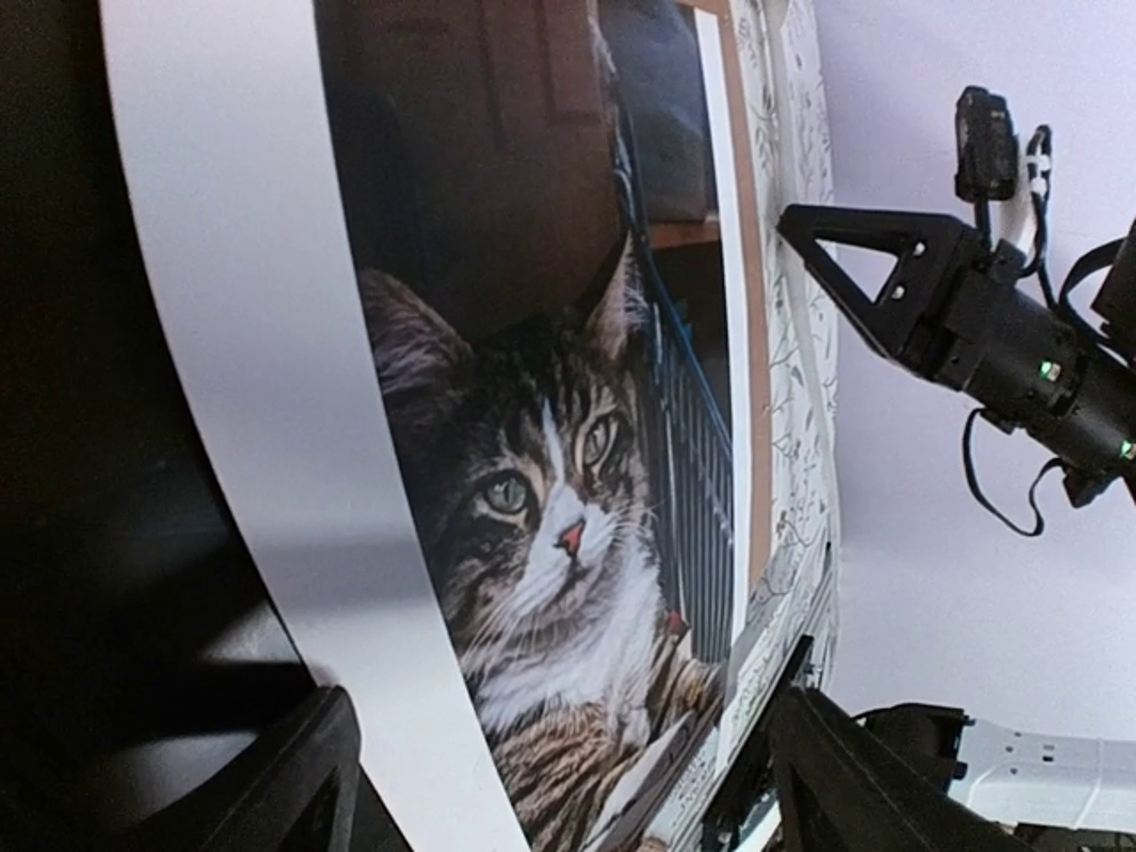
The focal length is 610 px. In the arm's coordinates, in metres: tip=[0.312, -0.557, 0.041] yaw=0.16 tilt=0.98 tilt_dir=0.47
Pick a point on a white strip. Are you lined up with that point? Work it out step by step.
White strip: pixel (215, 78)
Going straight down, the gripper lands at: (428, 659)
Offset right in the image ≈ -0.036 m
Offset up in the image ≈ 0.103 m
Image right, in the arm's axes = (cos(yaw), sin(yaw)) = (cos(0.16), sin(0.16)) = (0.987, 0.159)
Image up, in the arm's axes = (-sin(yaw), cos(yaw)) = (-0.159, 0.987)
Move = offset right × image right + offset up × image up = -0.036 × (0.987, 0.159) + 0.103 × (-0.159, 0.987) = (-0.052, 0.096) m
New position = tip + move = (0.312, -0.557) + (-0.052, 0.096) = (0.260, -0.461) m
Length of the move = √((-0.052)² + 0.096²) = 0.109 m
Lined up (within 0.02 m)? 0.109 ≥ 0.02, so no
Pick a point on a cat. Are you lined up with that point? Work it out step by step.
Cat: pixel (515, 426)
Going straight down, the gripper lands at: (428, 659)
Offset right in the image ≈ 0.028 m
Offset up in the image ≈ 0.043 m
Image right, in the arm's axes = (cos(yaw), sin(yaw)) = (cos(0.16), sin(0.16)) = (0.987, 0.159)
Image up, in the arm's axes = (-sin(yaw), cos(yaw)) = (-0.159, 0.987)
Move = offset right × image right + offset up × image up = 0.028 × (0.987, 0.159) + 0.043 × (-0.159, 0.987) = (0.021, 0.047) m
New position = tip + move = (0.312, -0.557) + (0.021, 0.047) = (0.333, -0.510) m
Length of the move = √(0.021² + 0.047²) = 0.051 m
Lined up (within 0.02 m)? 0.051 ≥ 0.02, so no
